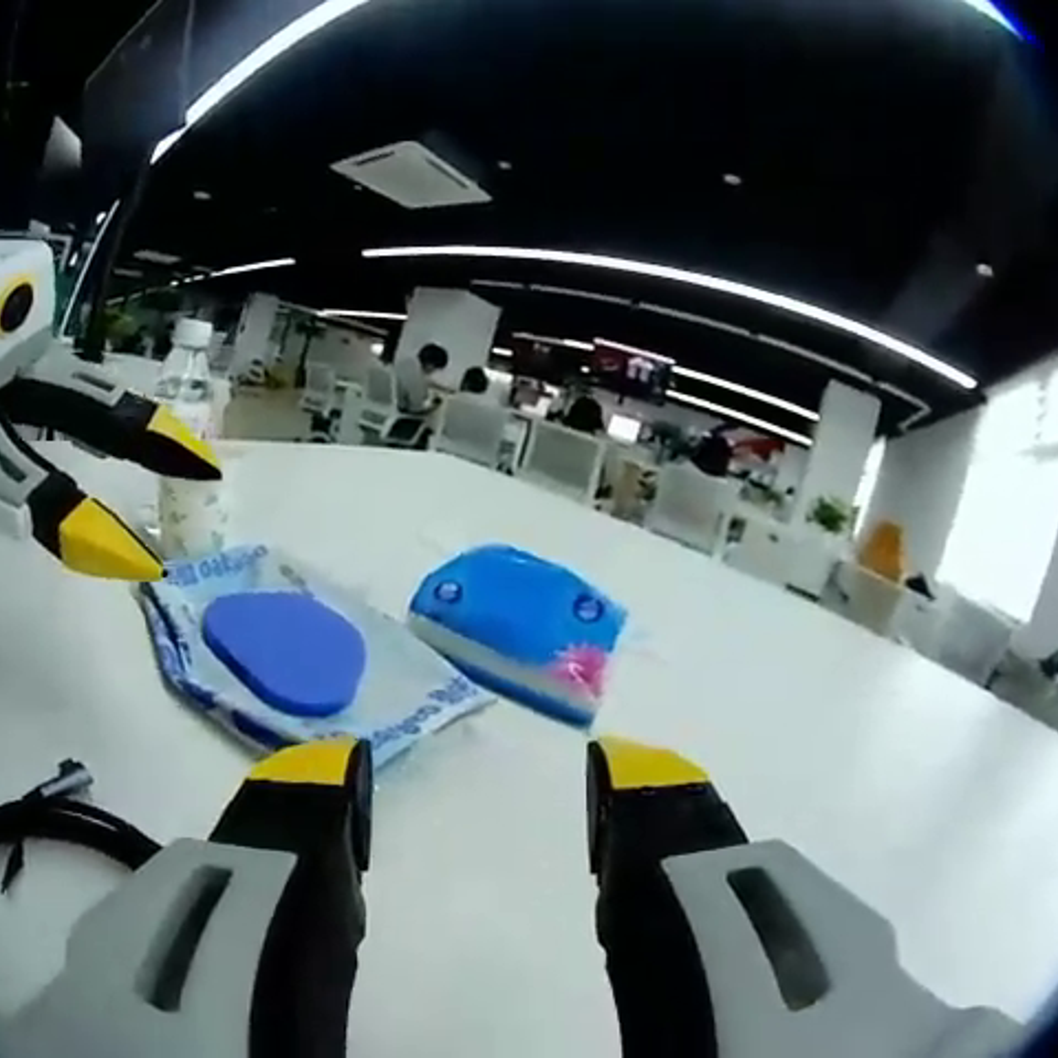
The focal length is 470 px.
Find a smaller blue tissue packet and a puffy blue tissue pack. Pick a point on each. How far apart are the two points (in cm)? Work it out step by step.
Smaller blue tissue packet: pixel (508, 616), depth ≈ 28.3 cm
Puffy blue tissue pack: pixel (406, 693), depth ≈ 22.0 cm
Offset across the image ≈ 6.1 cm
Depth offset = 28.3 − 22.0 = 6.3 cm
Straight-line distance = √(offset across the image² + depth offset²) = √(6.1² + 6.3²) = 8.8 cm
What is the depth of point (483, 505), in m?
0.76
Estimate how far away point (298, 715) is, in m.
0.20
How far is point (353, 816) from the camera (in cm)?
8.1
